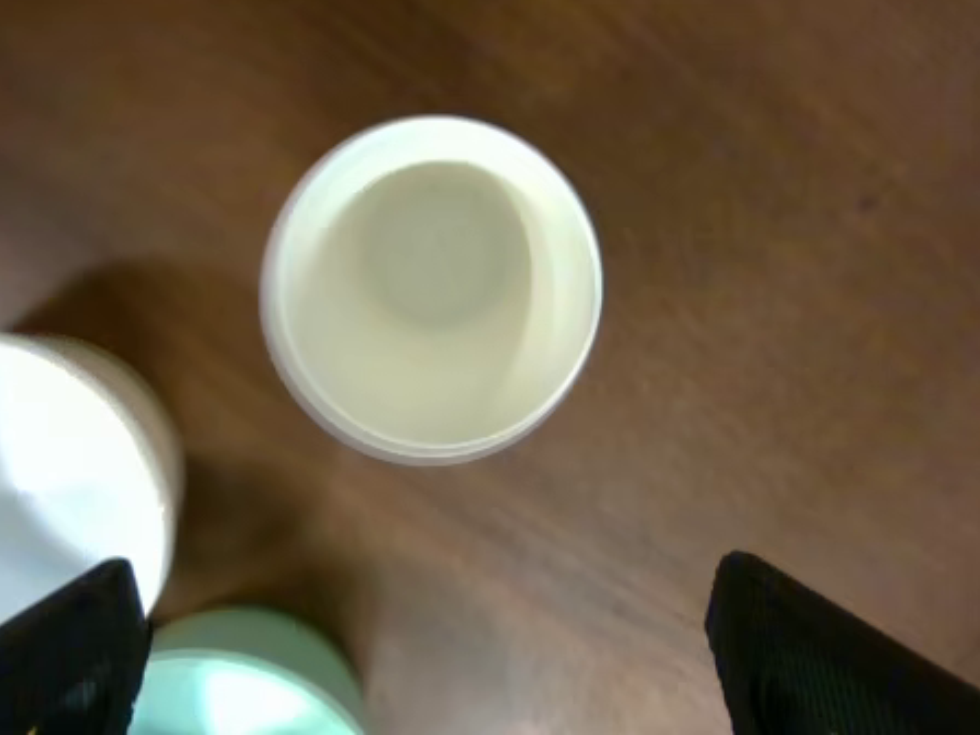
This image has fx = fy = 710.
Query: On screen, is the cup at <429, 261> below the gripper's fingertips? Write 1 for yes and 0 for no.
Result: 0.
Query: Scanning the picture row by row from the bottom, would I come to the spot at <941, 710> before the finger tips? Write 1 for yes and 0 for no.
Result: 1.
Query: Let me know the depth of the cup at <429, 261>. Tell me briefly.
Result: Close to 0.242 m.
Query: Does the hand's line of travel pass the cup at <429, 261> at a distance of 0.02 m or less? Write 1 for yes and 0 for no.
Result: 1
